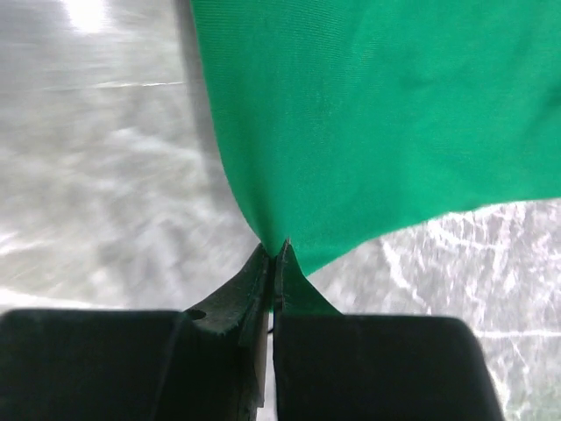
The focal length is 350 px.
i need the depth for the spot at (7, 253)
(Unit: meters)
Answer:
Estimated at 0.178 m.
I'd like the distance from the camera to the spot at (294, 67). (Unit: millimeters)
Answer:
The spot at (294, 67) sits about 163 mm away.
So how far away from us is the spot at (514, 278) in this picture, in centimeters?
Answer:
About 26.0 cm.
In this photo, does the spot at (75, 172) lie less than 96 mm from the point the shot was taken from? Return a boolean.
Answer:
false
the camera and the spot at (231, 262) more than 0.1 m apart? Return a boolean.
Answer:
true
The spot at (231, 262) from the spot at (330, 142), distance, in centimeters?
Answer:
It's about 9.1 cm.
